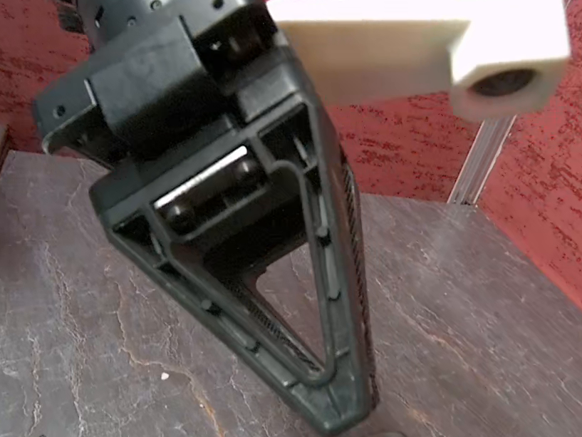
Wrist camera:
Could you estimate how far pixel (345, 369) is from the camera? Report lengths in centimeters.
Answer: Close to 11.9 cm.
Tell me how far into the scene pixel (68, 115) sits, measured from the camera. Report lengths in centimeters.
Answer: About 12.1 cm.
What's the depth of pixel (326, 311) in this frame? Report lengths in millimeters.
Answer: Its depth is about 121 mm.
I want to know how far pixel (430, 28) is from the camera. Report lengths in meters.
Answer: Around 0.137 m.
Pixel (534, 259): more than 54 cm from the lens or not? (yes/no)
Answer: Yes
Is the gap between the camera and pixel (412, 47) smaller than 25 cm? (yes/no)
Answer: Yes
